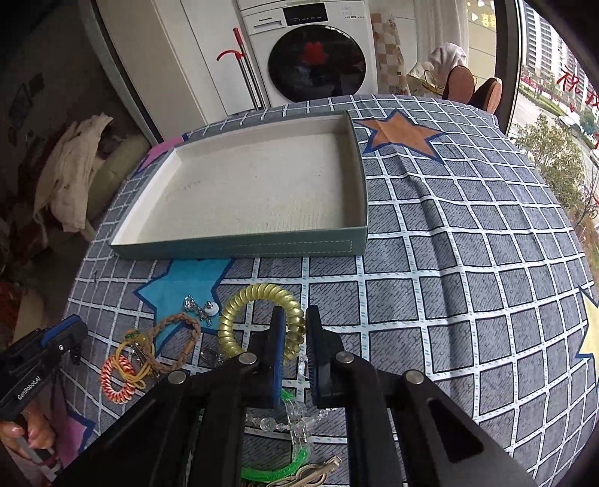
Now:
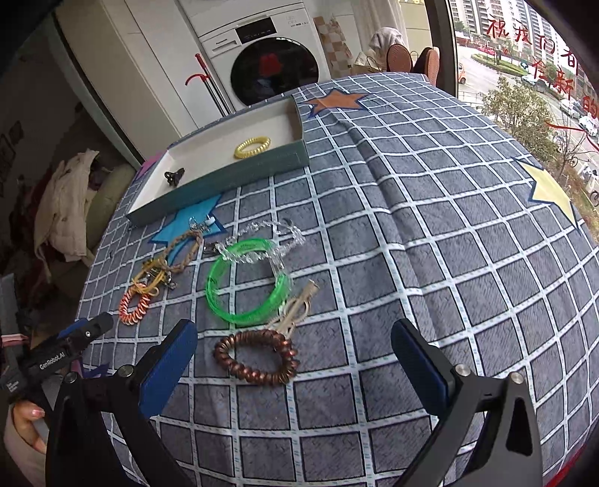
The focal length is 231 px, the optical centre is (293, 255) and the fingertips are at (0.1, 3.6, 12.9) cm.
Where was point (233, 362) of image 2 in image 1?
out of view
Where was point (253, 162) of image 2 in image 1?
[284, 240]
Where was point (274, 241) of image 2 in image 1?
[298, 388]
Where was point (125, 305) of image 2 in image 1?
[108, 374]
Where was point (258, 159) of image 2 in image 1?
[292, 237]
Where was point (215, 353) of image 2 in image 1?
out of view
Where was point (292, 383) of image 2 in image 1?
out of view
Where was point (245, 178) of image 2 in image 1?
[268, 252]
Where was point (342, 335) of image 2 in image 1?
out of view
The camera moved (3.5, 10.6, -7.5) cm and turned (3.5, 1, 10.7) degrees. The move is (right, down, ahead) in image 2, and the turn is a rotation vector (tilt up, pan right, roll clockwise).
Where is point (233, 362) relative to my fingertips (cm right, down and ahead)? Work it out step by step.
In image 1: out of view, so can't triangulate
Depth by eye: about 13.6 cm
Right of the camera: about -3.9 cm
Down from the camera: about 7.0 cm
Offset = (right, down, depth) - fingertips = (-3.9, 7.0, 13.6) - (0.1, 3.6, 12.9) = (-4.0, 3.4, 0.7) cm
Would the fingertips close on that exact spot? no
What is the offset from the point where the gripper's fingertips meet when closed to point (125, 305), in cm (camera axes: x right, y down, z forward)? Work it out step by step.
In image 1: (108, 374)
Lens distortion: too large to triangulate
Depth by eye: about 21.9 cm
Right of the camera: about -20.1 cm
Down from the camera: about 6.0 cm
Offset = (right, down, depth) - fingertips = (-20.1, 6.0, 21.9) - (0.1, 3.6, 12.9) = (-20.2, 2.4, 9.0) cm
Would the fingertips close on that exact spot? no
